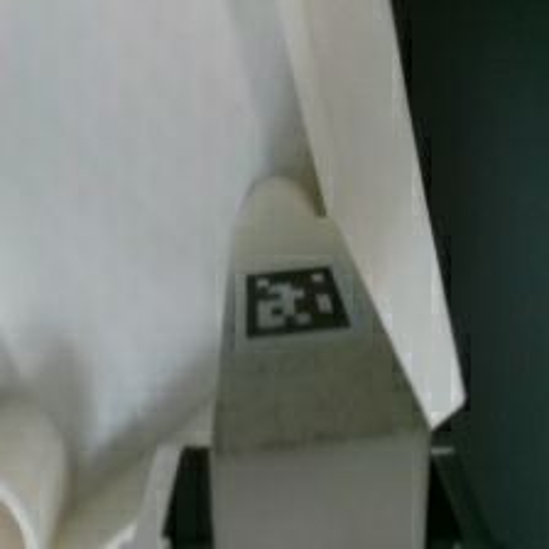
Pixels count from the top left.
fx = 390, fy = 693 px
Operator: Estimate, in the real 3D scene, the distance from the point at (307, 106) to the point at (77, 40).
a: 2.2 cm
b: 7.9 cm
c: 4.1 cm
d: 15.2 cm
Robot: b
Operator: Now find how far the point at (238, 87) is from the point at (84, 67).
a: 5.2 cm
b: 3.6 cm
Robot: a
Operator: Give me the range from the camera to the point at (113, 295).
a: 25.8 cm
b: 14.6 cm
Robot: b
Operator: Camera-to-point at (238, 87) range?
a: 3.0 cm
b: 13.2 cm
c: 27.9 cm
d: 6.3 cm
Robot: b
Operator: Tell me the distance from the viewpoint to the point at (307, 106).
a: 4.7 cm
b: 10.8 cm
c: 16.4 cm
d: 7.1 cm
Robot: b
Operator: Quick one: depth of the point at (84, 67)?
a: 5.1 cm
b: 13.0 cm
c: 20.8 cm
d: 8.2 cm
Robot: b
